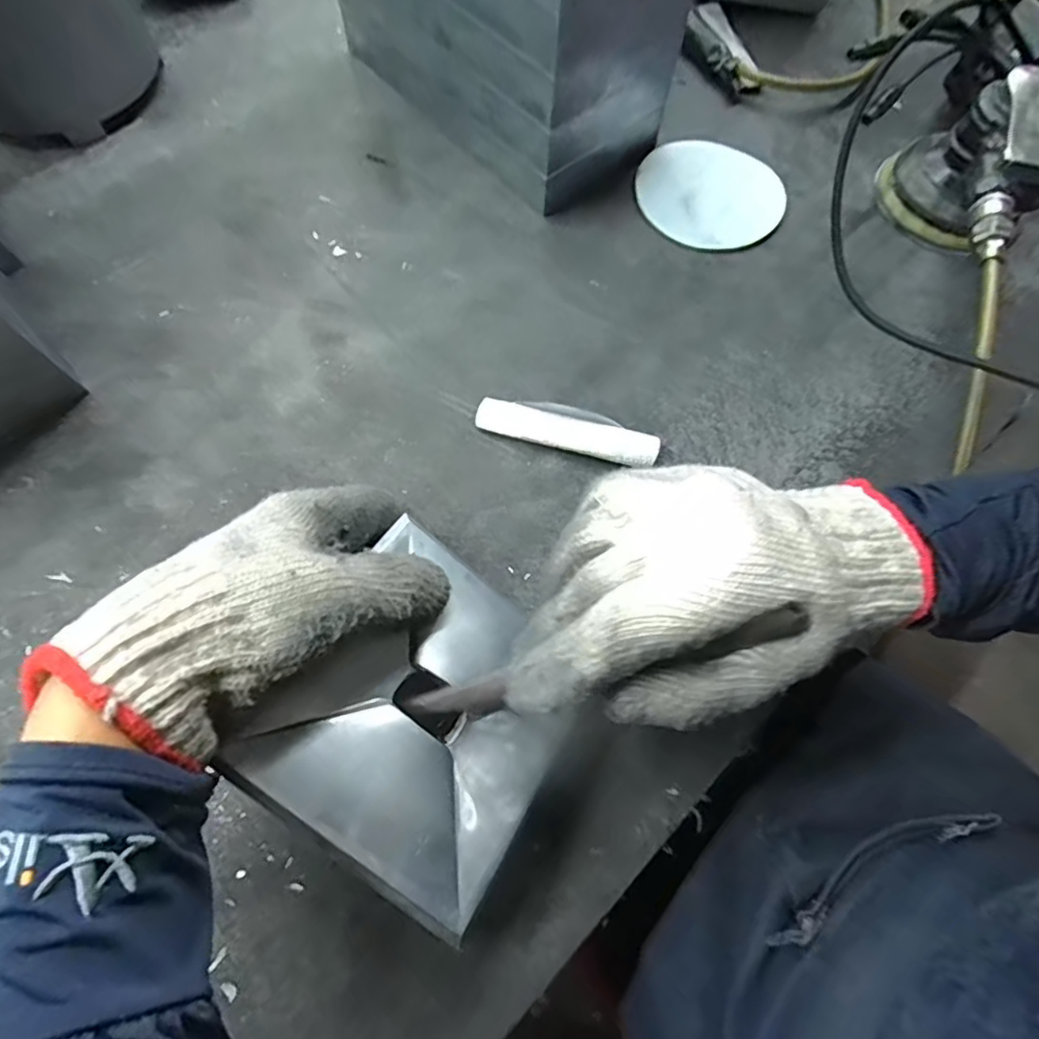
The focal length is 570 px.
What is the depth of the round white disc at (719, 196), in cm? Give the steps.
Opposite edges: (634, 195), (787, 196)
True size ~ 12.3 cm
Apparent size = sqrt((787 - 634)**2 + (196 - 195)**2) = 153 px
Depth = focal length * true size / apparent size = 570 * 12.3 / 153 = 45.8 cm
